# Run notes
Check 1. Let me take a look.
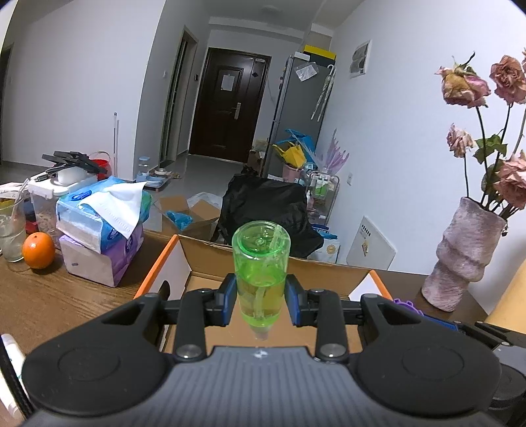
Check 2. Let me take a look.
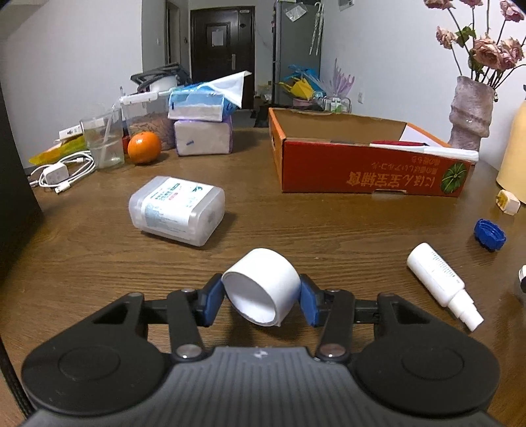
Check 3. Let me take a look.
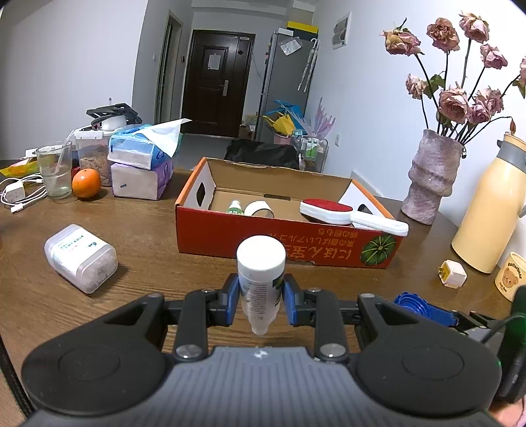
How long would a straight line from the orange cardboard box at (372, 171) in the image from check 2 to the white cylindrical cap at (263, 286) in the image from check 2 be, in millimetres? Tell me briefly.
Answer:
About 247 millimetres.
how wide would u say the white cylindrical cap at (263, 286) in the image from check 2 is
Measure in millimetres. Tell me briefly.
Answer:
Roughly 41 millimetres.
